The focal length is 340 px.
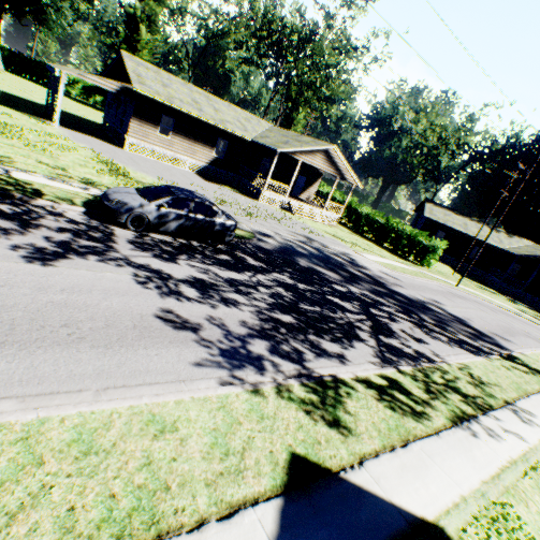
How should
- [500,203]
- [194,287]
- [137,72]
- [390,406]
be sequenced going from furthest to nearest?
1. [500,203]
2. [137,72]
3. [194,287]
4. [390,406]

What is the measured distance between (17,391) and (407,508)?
5922mm

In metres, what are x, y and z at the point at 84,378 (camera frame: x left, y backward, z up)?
(2.86, -5.26, -1.69)

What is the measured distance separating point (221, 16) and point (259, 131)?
1931 inches

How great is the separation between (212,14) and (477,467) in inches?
3388

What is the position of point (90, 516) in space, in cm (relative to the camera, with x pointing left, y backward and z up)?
(186, -344, -257)

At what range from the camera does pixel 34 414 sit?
14.0ft

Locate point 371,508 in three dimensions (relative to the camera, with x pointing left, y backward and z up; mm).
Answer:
(-1500, -4796, -3511)

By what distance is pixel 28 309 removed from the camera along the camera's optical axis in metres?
6.24

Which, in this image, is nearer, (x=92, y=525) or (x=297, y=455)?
(x=92, y=525)

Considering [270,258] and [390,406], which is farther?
[270,258]

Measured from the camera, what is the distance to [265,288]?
38.4ft

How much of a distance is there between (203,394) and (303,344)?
3860 mm

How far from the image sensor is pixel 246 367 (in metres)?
7.08

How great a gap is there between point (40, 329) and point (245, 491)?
14.3 feet

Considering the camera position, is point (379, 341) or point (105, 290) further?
point (379, 341)

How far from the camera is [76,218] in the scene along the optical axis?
11.1 metres

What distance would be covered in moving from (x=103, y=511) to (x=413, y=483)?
4.81 m

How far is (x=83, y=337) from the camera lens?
609 centimetres

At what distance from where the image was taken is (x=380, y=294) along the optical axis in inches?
665

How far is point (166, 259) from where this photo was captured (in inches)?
426

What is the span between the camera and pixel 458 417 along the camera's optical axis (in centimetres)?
826

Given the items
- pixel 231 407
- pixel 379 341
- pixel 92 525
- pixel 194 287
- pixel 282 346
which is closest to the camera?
pixel 92 525
